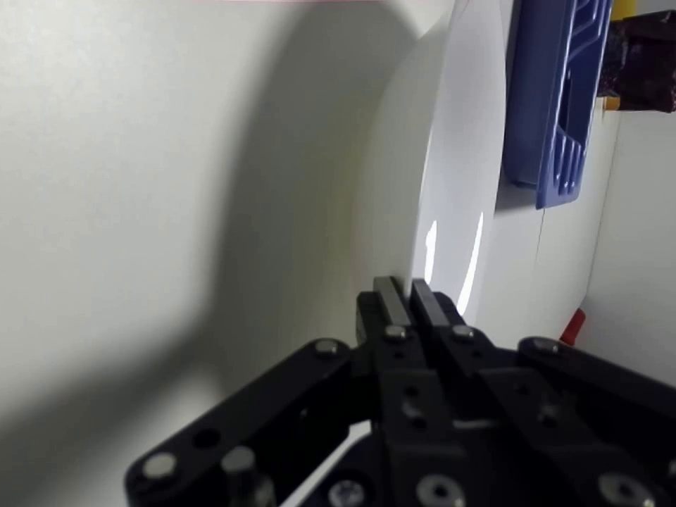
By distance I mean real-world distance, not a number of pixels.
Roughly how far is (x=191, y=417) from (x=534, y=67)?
412mm

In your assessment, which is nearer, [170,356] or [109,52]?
[109,52]

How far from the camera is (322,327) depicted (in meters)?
0.226

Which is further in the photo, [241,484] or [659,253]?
[659,253]

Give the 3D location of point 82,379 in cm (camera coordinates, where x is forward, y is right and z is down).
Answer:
(12.1, -6.6, 3.3)

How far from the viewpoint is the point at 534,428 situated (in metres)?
0.088

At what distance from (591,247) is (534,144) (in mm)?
1394

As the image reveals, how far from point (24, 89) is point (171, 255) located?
0.056 meters

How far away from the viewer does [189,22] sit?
5.16 inches

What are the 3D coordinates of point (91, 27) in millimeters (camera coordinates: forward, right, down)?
(107, -57, -52)

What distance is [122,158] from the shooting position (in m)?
0.120

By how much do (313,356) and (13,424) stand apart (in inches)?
2.80

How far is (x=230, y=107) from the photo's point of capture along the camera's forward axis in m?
0.151

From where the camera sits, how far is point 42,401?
11.2 centimetres

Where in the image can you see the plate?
(464, 133)

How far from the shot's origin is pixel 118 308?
126 mm

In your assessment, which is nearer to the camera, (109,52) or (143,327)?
(109,52)

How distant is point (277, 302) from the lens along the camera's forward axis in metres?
0.190
